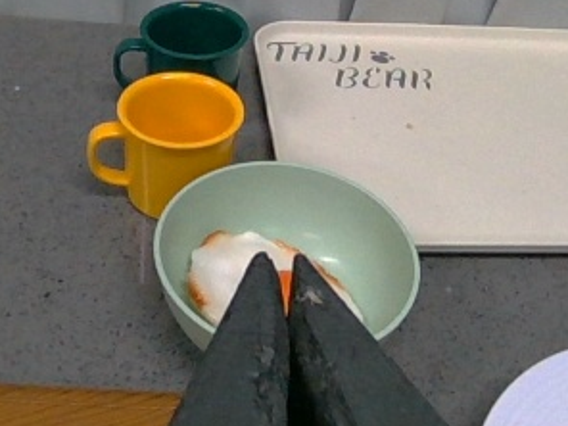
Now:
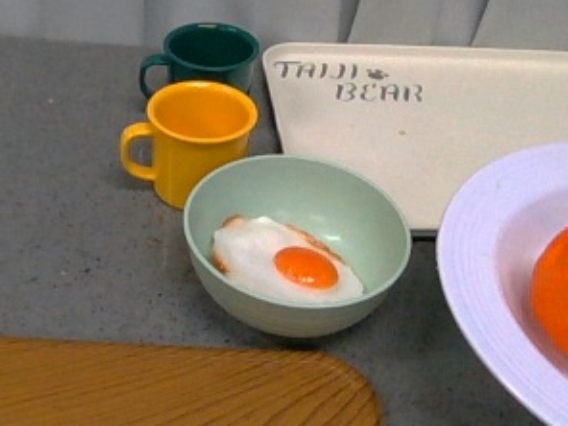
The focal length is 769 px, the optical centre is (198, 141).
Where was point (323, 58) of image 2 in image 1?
[322, 38]
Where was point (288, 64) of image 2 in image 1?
[283, 45]
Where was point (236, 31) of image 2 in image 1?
[224, 12]
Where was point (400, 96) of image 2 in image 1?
[407, 83]
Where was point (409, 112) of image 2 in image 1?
[417, 101]
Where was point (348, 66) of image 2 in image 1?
[349, 47]
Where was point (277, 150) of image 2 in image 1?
[267, 149]
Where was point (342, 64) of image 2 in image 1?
[343, 45]
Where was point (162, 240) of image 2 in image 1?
[134, 257]
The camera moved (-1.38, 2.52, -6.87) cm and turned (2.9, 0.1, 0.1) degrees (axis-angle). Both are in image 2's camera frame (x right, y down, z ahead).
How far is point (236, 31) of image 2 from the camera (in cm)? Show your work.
Same point in image 1: (224, 12)
Lens distortion: small
Corrected for the turn = (224, 12) rotated by (-2.9, -0.1, -0.1) degrees = (222, 52)
Parallax in y = 52 − 31 = 21 px
Pixels from centre = 52 − 141 = -89 px
Depth = (focal length × move down − pixels from centre × move ahead) / parallax = (769 × 2.52 − (-89) × (-6.87)) / 21 = (1937.88 − 611.43) / 21 = 1326.45 / 21 = 63.2 cm
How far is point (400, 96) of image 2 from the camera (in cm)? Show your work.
Same point in image 1: (407, 83)
Lens distortion: small
Corrected for the turn = (407, 83) rotated by (-2.9, -0.1, -0.1) degrees = (405, 122)
Parallax in y = 122 − 96 = 26 px
Pixels from centre = 122 − 141 = -19 px
Depth = (focal length × move down − pixels from centre × move ahead) / parallax = (769 × 2.52 − (-19) × (-6.87)) / 26 = (1937.88 − 130.53) / 26 = 1807.35 / 26 = 69.5 cm
